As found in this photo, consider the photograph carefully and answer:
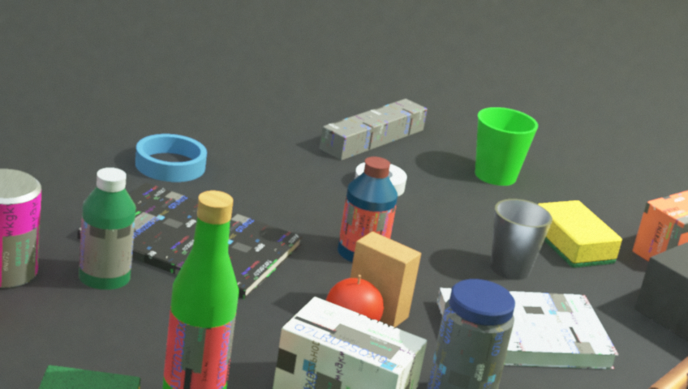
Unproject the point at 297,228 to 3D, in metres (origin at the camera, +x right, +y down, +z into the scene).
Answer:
(-0.058, 0.042, 1.573)

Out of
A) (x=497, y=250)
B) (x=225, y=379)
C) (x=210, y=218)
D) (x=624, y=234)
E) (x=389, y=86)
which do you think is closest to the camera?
(x=210, y=218)

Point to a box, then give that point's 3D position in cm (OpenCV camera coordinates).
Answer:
[372, 129], at (4.0, -9.2, 178.9)

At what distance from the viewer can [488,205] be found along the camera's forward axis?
170.5 centimetres

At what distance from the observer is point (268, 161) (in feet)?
5.659

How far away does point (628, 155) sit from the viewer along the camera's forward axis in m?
1.924

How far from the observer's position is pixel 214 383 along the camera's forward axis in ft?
3.876

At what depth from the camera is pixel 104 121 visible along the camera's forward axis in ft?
5.775

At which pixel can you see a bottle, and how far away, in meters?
(107, 232), 1.354 meters

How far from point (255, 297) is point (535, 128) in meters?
0.524

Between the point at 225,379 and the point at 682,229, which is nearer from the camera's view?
the point at 225,379

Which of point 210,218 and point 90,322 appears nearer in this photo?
point 210,218

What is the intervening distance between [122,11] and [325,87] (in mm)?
409

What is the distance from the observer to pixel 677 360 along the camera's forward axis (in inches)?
56.30

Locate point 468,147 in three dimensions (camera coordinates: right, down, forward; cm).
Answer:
(18.2, -6.8, 186.2)

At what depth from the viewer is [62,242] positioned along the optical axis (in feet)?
4.795

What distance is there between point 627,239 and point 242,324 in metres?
0.579

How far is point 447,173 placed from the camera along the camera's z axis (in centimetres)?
177.6

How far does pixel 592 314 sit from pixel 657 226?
214 mm
